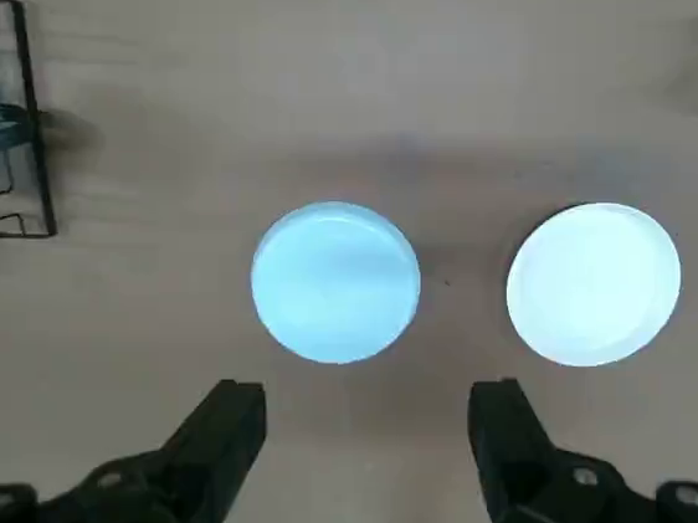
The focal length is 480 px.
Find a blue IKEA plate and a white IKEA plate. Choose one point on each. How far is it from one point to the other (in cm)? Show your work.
Blue IKEA plate: at (337, 282), depth ≈ 49.5 cm
White IKEA plate: at (595, 282), depth ≈ 52.4 cm
Offset across the image ≈ 27.8 cm
Depth offset = 52.4 - 49.5 = 2.9 cm
Straight-line distance = √(offset across the image² + depth offset²) = √(27.8² + 2.9²) = 28.0 cm
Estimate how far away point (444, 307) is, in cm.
53.3
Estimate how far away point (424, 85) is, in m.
0.47
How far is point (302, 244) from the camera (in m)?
0.48
